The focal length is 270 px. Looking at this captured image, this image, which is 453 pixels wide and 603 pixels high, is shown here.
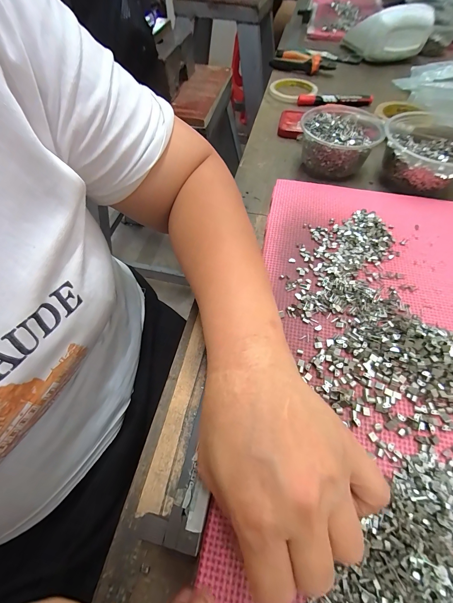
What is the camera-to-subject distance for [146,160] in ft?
0.698

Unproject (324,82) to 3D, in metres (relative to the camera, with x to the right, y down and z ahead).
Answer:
(0.223, -0.498, 0.612)

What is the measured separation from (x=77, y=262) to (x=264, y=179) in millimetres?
312

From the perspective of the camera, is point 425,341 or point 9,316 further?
point 425,341

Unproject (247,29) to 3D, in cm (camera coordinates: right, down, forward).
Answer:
(9.2, -119.2, 118.1)

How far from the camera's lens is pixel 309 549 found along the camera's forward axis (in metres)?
0.124

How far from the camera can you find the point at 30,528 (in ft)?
0.869

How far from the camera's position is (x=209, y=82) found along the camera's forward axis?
0.690 metres

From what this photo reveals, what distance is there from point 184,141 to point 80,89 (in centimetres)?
8.7

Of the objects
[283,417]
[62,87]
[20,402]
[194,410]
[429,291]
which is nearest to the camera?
[283,417]

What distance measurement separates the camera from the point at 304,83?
0.581 metres

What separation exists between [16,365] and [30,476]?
0.152 metres

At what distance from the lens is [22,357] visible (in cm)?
18.0

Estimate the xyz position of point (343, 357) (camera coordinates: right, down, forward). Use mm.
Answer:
(103, 49, 236)

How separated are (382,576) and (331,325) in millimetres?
171

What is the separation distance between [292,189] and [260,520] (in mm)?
364

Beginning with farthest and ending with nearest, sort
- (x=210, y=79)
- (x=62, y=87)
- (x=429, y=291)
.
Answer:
(x=210, y=79) → (x=429, y=291) → (x=62, y=87)

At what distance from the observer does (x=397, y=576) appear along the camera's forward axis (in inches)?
6.12

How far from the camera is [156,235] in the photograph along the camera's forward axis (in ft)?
4.112

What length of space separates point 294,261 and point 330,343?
100mm

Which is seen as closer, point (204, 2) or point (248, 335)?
point (248, 335)

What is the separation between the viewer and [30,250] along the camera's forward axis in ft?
0.573

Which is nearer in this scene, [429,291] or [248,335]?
[248,335]
